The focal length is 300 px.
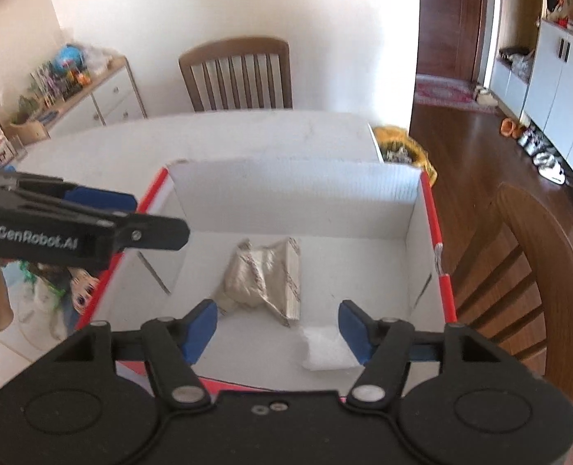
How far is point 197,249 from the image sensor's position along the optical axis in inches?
14.39

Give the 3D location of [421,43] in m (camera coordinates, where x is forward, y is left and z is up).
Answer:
(2.160, -1.218, 1.688)

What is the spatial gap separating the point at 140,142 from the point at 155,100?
35.05 inches

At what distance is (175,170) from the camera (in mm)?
316

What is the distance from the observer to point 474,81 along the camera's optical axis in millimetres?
2271

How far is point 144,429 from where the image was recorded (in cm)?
4.2

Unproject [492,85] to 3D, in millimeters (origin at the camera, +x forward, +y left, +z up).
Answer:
(2070, -1875, 1337)

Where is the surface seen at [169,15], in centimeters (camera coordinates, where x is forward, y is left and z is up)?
(96.3, 47.7, 90.0)

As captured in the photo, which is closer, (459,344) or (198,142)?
(459,344)

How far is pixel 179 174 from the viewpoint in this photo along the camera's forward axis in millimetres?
318

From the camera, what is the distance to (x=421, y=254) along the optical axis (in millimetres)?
257

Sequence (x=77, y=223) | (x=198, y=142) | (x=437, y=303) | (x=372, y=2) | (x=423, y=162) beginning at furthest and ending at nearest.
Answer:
(x=423, y=162) > (x=372, y=2) > (x=198, y=142) > (x=437, y=303) > (x=77, y=223)

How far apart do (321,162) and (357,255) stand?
11.4cm

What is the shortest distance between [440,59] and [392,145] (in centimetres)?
185.8

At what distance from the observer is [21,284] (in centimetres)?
35.6

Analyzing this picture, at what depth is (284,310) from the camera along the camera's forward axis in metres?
0.285

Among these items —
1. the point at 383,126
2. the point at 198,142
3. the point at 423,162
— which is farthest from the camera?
the point at 383,126

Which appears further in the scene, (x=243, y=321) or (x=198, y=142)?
(x=198, y=142)

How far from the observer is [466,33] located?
1973 millimetres

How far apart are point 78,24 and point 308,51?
3.649ft

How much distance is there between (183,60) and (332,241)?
1060mm

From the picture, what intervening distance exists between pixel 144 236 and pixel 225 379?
0.184 m

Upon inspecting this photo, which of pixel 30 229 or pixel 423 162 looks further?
pixel 423 162
